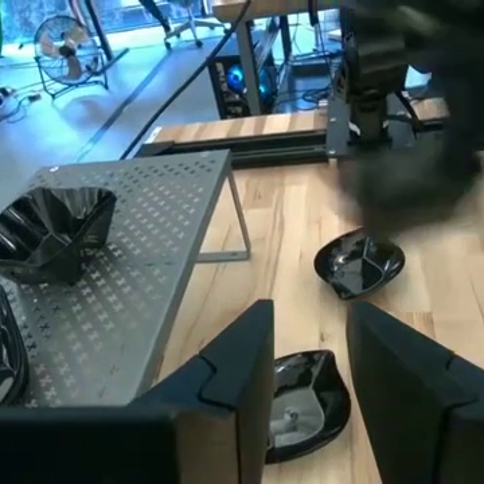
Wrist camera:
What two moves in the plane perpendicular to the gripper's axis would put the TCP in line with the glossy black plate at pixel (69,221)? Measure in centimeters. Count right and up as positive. -18.1, -4.8
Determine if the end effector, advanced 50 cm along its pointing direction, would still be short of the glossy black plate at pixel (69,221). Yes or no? no
